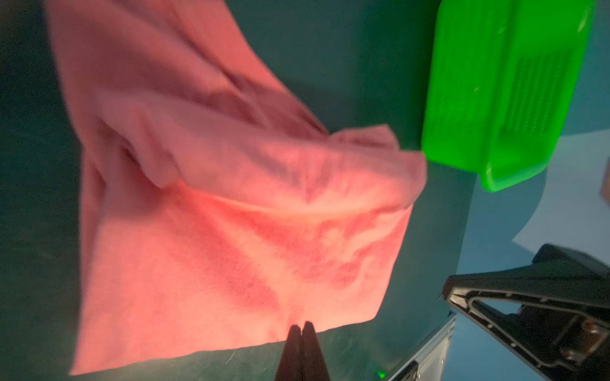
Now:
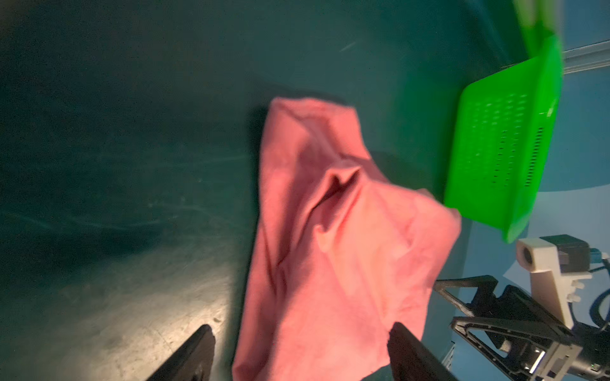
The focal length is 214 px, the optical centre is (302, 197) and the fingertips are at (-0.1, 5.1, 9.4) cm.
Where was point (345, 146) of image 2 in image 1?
[223, 59]
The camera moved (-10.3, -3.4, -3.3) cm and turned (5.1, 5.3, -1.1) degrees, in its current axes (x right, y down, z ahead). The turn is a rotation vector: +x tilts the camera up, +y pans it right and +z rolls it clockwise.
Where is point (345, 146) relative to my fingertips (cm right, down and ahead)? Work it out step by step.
Match in image 1: (223, 59)
Lens distortion: small
With the camera's turn undone = (223, 59) rotated by (-5.1, -5.3, 1.1) degrees = (207, 78)
Shift in x = 207 - 345 = -138 px
Pixels from centre = 207 - 302 = -95 px
Depth = (focal length * move right - pixels from centre * move ahead) / shift = (214 * (-10.3) - (-95) * (-3.3)) / (-138) = (-2204.2 - 313.5) / (-138) = -2517.7 / (-138) = 18.2 cm
Right of the camera: about 3.6 cm
Down from the camera: about -4.1 cm
Offset = (right, down, depth) - fingertips = (3.6, -4.1, 18.2) - (-0.1, 5.1, 9.4) = (3.7, -9.2, 8.8) cm
Between the fingers? no
